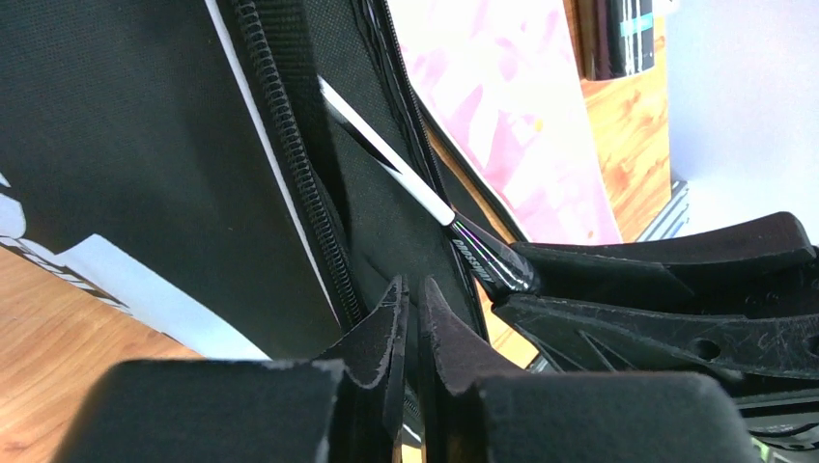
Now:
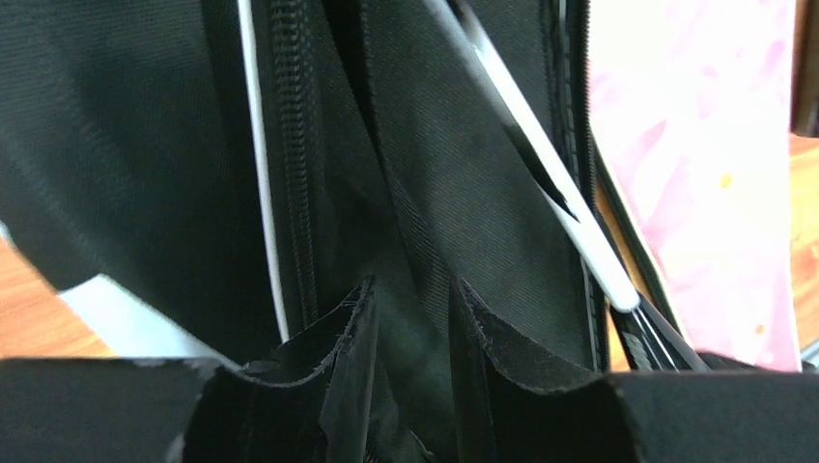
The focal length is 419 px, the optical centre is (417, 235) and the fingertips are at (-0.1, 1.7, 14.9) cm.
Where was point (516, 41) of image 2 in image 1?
[342, 46]
